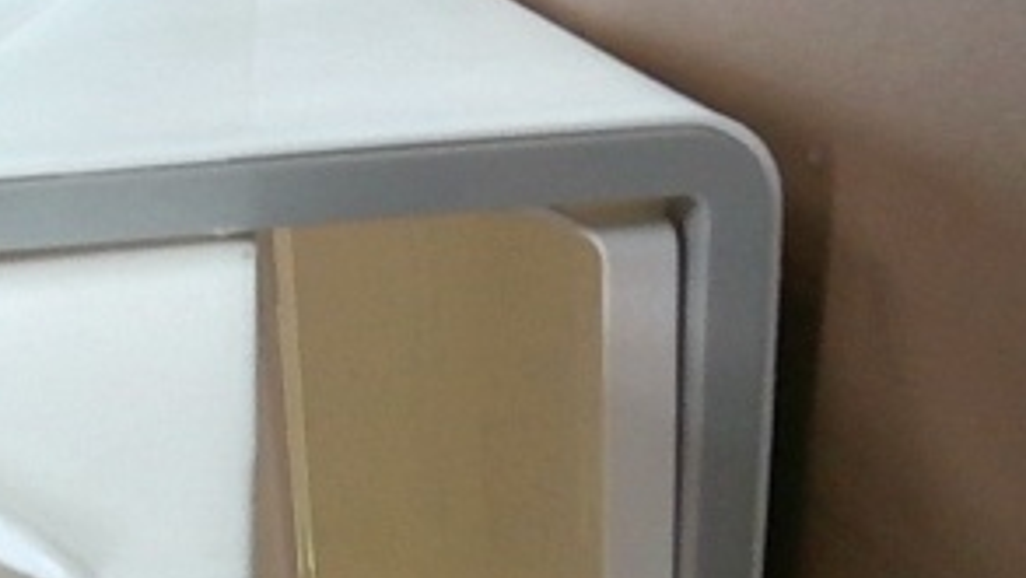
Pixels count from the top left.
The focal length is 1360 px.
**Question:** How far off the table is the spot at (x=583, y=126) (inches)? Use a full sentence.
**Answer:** Relative to the table, the height of the spot at (x=583, y=126) is 1.5 in.

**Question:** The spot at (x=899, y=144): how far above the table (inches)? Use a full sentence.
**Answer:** The spot at (x=899, y=144) is 0.0 in above the table.

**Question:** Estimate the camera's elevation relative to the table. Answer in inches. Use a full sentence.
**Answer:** The camera is 3.5 in above the table.

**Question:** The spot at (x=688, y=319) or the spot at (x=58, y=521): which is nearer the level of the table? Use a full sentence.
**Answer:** The one that's lower is the spot at (x=688, y=319).

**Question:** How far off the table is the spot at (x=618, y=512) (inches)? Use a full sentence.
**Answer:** Measured up from the table, the spot at (x=618, y=512) is at 1.1 in.

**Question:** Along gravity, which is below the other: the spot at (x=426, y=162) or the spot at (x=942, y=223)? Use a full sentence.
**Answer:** The one that's lower is the spot at (x=942, y=223).

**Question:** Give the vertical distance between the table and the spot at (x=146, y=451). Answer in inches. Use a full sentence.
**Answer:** Relative to the table, the height of the spot at (x=146, y=451) is 4.0 in.

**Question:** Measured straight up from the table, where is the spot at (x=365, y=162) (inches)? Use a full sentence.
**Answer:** Relative to the table, the height of the spot at (x=365, y=162) is 2.8 in.

